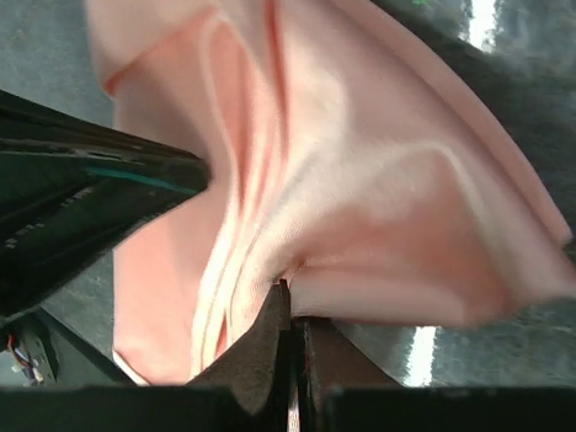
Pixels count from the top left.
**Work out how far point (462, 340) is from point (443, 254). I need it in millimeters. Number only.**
36

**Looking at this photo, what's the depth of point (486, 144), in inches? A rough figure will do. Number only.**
4

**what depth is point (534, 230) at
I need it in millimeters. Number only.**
103

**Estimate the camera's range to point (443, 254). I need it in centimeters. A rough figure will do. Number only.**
12

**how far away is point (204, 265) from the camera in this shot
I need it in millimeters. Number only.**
205

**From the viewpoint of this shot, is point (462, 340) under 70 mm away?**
No

